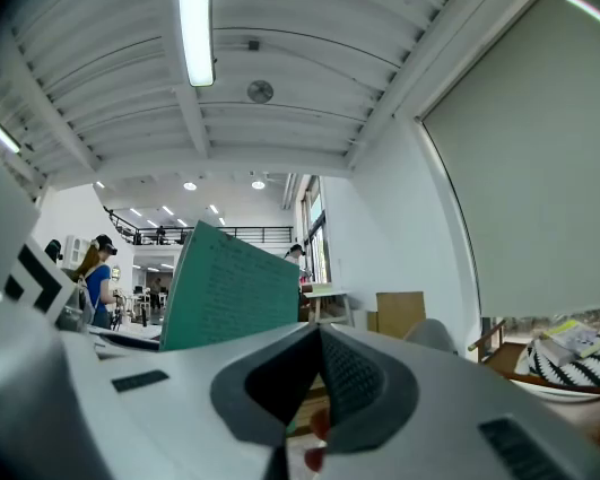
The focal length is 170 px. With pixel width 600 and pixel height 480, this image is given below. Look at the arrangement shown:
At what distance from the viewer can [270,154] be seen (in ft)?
6.803

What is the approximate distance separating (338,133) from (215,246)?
2225mm

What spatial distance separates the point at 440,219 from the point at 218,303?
1369 millimetres

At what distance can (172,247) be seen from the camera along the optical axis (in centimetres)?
634.1

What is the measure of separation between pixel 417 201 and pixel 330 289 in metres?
1.638

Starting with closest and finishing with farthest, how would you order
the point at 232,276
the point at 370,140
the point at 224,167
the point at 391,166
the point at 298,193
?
the point at 232,276
the point at 391,166
the point at 370,140
the point at 224,167
the point at 298,193

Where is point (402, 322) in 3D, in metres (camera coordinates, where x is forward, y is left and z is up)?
(1.289, -0.917, -0.755)

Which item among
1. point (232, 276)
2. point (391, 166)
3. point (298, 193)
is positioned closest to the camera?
point (232, 276)

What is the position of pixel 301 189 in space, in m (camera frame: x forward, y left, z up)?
(6.208, -0.026, 1.888)

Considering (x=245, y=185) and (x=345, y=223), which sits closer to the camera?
(x=345, y=223)

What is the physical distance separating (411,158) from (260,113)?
1.568 meters

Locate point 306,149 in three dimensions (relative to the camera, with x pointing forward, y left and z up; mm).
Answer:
(2177, -74, 1234)

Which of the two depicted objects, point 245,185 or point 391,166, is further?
point 245,185

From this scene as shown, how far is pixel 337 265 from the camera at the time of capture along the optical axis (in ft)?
9.620

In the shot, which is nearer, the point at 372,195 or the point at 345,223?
the point at 372,195

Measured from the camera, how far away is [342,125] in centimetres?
178.1

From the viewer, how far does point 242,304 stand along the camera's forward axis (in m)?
0.190

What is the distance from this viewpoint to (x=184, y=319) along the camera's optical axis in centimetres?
14.1

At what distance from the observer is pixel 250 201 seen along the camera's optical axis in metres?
6.555

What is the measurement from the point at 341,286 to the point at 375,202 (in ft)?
5.090

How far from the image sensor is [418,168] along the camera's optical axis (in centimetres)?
114.8

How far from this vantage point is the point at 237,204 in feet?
20.881

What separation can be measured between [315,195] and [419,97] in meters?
4.551
